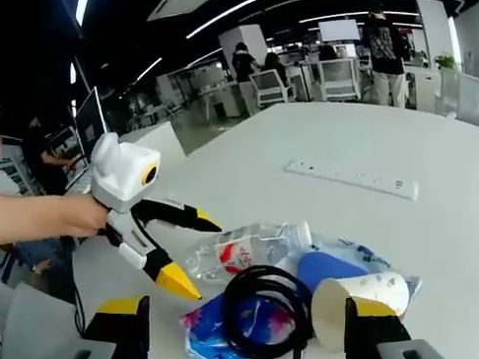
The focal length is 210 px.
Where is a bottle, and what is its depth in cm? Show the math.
Pixel: (220, 256)
Edges: (240, 228), (252, 265)
Size in the image = √((252 − 240)² + (265 − 228)²) = 39 px
Physical size ≈ 4.8 cm
Distance from the camera = focal length × physical size ÷ size in the image = 210 × 4.8 ÷ 39 = 25.8 cm
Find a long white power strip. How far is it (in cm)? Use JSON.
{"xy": [390, 185], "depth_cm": 31.9}
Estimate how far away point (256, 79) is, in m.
2.544
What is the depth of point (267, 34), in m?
3.870
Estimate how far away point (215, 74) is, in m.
4.524
